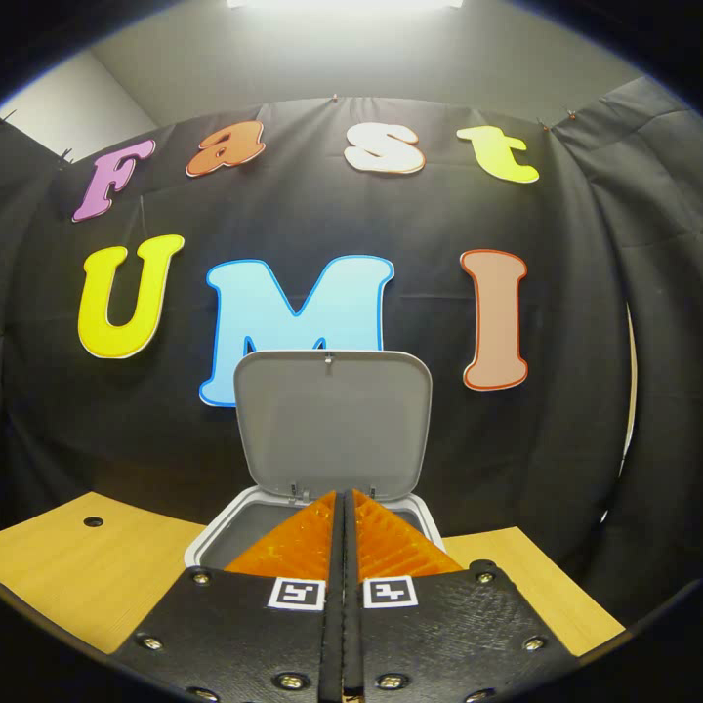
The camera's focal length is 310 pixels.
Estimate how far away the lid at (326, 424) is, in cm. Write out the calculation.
Physical size: about 21.2 cm
Opposite edges: (238, 424), (428, 424)
Size in pixels = 428 - 238 = 190 px
Distance = focal length * physical size / size in pixels = 310 * 21.2 / 190 = 34.6 cm
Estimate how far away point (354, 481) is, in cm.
34.1
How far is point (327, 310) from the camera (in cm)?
54.1
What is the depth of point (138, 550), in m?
0.435
